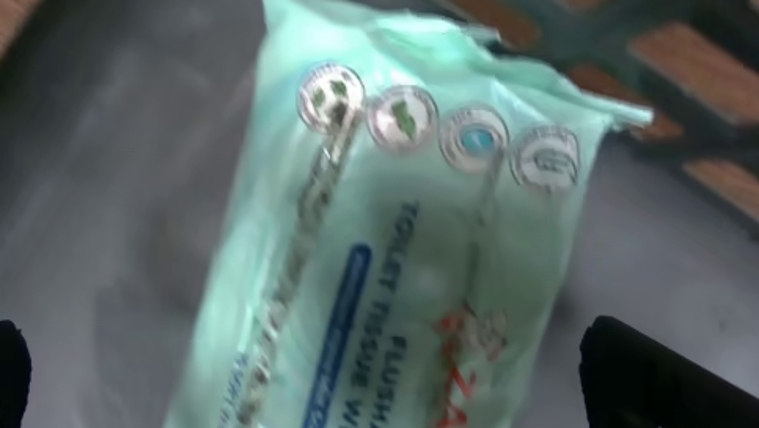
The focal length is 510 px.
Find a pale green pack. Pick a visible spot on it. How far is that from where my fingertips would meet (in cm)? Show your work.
Where the fingertips would meet: pixel (311, 349), depth ≈ 9.5 cm
Pale green pack: pixel (418, 153), depth ≈ 10.4 cm
Forward = object depth - fingertip depth = 10.4 - 9.5 = 0.9 cm
Right of the fingertips ≈ 2.2 cm
Down from the fingertips ≈ -3.7 cm
Distance = sqrt(forward^2 + right^2 + down^2) = sqrt(0.9^2 + 2.2^2 + (-3.7)^2) = 4.4 cm
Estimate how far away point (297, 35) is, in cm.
11.0
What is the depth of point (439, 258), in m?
0.104
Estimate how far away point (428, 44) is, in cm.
10.6
